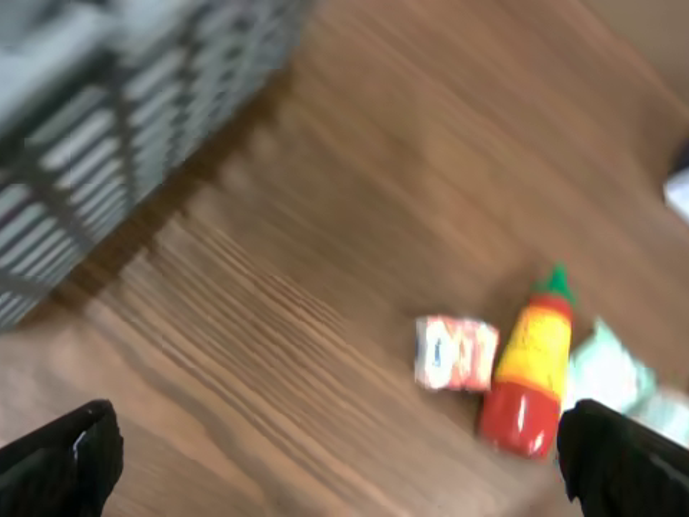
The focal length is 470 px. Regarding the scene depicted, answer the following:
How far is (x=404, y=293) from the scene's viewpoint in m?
0.42

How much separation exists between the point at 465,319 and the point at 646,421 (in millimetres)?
189

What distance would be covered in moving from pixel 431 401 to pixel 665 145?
1.451ft

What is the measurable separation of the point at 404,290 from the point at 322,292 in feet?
0.25

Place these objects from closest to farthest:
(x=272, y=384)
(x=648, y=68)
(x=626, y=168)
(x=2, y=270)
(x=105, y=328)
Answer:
(x=2, y=270)
(x=105, y=328)
(x=272, y=384)
(x=626, y=168)
(x=648, y=68)

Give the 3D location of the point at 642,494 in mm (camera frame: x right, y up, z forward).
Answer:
(48, -38, 73)

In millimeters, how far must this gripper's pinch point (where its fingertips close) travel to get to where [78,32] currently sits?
113

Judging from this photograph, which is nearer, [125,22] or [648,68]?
[125,22]

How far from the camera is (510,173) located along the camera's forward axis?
482mm

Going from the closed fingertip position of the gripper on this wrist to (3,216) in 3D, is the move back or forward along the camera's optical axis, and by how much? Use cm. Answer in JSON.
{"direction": "forward", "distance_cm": 5.9}

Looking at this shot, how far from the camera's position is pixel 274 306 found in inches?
14.97

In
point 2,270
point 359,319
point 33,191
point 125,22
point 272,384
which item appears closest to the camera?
point 125,22

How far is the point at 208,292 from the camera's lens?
36.6cm

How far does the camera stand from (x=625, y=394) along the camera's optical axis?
1.434 feet

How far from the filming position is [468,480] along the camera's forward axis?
403 millimetres

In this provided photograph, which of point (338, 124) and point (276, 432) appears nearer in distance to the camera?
point (276, 432)

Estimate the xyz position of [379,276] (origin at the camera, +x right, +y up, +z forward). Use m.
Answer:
(0.031, -0.016, 0.414)

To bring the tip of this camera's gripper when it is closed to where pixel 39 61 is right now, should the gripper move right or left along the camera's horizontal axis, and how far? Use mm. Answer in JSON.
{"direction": "left", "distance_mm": 72}

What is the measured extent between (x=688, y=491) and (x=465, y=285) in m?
0.38

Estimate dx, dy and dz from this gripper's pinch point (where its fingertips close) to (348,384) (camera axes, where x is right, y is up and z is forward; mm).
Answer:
(3, -70, 291)

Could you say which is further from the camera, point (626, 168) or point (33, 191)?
point (626, 168)

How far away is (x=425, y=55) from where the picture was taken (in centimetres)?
47.8

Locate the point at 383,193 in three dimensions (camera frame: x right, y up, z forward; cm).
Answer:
(3.6, 6.0, 43.1)

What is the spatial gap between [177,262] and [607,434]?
33.4 centimetres

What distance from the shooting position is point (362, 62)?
45.2 centimetres

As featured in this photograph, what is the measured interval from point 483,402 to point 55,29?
41.1cm

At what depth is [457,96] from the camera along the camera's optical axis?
48.0 cm
